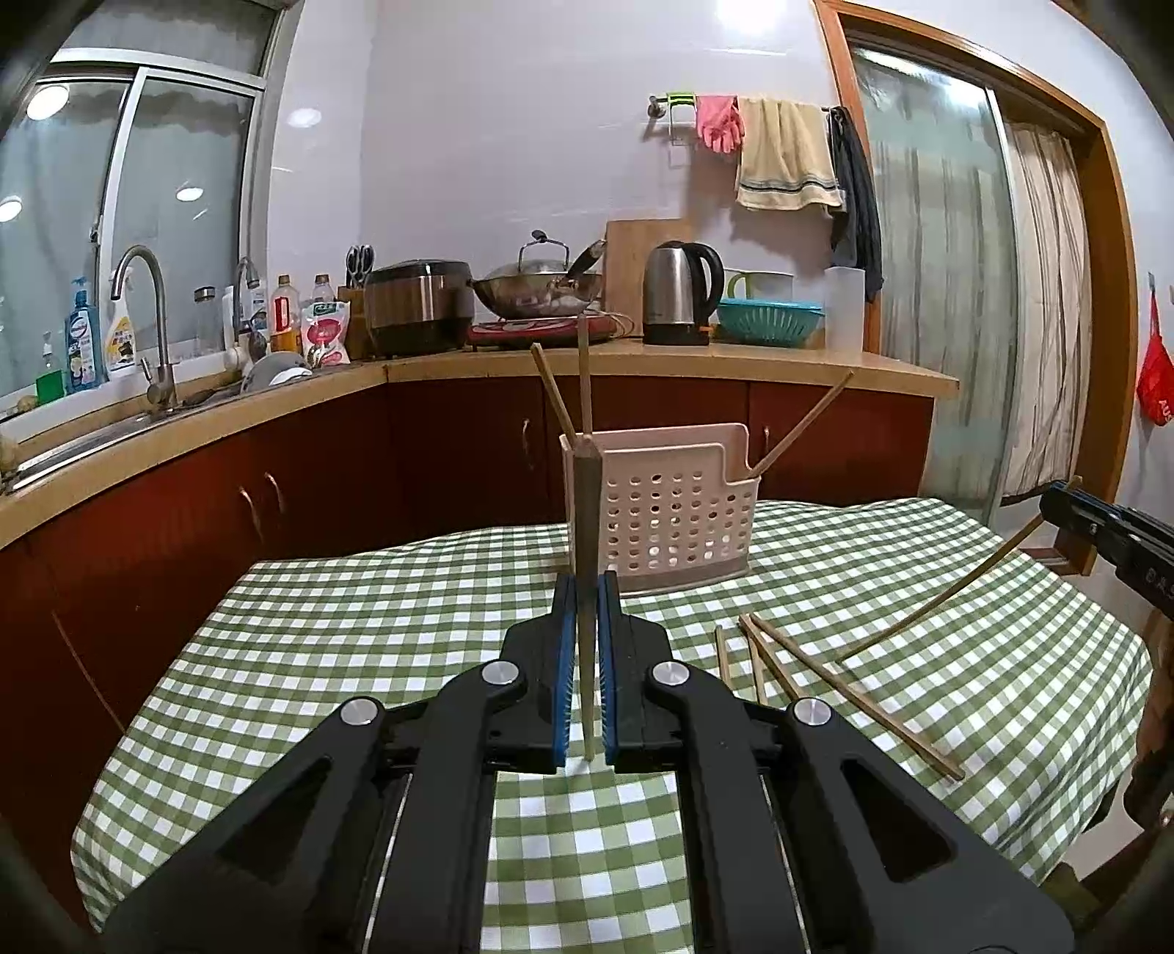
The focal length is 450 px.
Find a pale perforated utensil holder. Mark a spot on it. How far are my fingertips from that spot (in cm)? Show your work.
Where the fingertips would meet: pixel (586, 591), depth ≈ 13.1 cm
Pale perforated utensil holder: pixel (679, 494), depth ≈ 39.1 cm
Forward = object depth - fingertip depth = 39.1 - 13.1 = 26.0 cm
Right of the fingertips ≈ 8.1 cm
Down from the fingertips ≈ -1.6 cm
Total distance = √(forward² + right² + down²) = √(26.0² + 8.1² + (-1.6)²) = 27.3 cm
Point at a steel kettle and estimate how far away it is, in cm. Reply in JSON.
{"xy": [679, 296], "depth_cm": 89.0}
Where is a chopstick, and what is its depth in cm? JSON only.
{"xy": [862, 700], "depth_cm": 25.3}
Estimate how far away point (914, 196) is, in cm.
108.8
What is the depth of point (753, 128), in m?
0.907
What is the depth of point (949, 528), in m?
0.486
